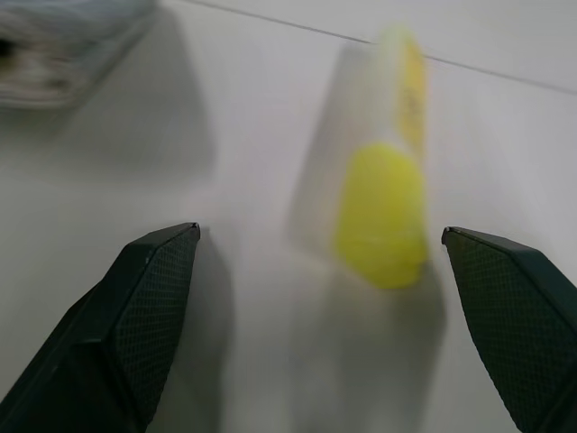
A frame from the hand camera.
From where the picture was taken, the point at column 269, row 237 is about 103 mm away.
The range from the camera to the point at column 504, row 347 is 72 mm.
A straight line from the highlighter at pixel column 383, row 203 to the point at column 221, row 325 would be 52 mm long.
